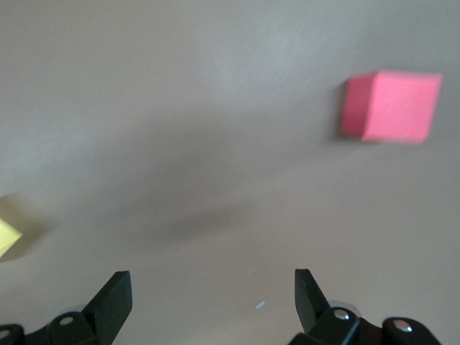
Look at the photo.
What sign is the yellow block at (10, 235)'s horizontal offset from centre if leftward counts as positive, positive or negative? positive
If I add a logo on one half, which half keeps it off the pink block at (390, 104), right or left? left
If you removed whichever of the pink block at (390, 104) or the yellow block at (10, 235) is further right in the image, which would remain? the yellow block
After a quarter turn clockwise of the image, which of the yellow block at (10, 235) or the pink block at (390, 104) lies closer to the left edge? the yellow block
